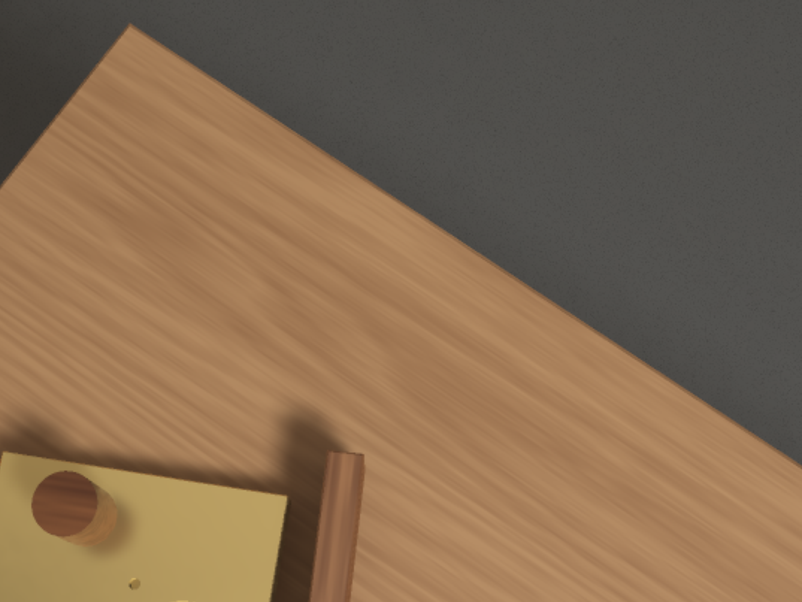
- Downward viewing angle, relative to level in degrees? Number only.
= 75
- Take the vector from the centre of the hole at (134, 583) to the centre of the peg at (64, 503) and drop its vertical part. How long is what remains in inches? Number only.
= 1.3
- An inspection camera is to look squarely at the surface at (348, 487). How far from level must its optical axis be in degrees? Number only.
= 90
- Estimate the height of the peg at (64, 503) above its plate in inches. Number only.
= 1.6
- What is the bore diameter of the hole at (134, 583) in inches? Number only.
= 0.2
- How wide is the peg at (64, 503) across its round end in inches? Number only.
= 1.0
